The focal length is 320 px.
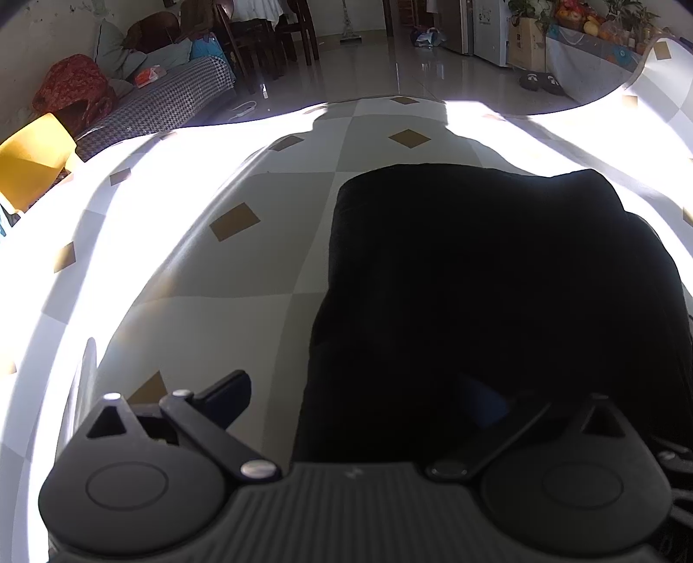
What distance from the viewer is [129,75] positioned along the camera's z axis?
112.7 cm

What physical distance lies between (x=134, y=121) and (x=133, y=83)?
2.459 feet

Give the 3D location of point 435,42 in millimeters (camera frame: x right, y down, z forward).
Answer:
(807, -2532, 2363)

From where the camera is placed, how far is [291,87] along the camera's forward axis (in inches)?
67.77

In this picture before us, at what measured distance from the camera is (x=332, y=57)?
93.28 inches

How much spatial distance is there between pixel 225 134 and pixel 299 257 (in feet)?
1.53

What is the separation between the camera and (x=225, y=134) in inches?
21.22

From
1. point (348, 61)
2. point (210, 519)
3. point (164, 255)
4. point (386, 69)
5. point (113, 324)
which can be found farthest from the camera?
point (348, 61)

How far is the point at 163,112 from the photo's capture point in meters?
0.95

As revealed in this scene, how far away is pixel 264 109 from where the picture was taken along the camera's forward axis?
4.660 feet

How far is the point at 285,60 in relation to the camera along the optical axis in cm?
208.3

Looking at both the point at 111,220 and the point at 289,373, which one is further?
the point at 111,220

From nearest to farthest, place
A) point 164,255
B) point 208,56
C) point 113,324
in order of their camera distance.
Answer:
point 113,324
point 164,255
point 208,56

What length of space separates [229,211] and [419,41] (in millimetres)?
3386

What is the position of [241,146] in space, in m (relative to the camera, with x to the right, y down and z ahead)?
(-0.182, -0.249, 0.461)

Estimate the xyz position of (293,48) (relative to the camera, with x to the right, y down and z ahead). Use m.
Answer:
(-0.524, -2.188, 2.152)

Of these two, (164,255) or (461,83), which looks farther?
(461,83)

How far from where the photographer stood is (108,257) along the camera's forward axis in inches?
13.23

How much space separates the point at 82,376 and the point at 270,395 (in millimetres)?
202

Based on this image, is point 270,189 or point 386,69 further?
point 386,69

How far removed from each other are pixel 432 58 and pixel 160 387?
2.80m

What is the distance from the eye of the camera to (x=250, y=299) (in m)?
0.21

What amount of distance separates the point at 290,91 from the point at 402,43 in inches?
79.70
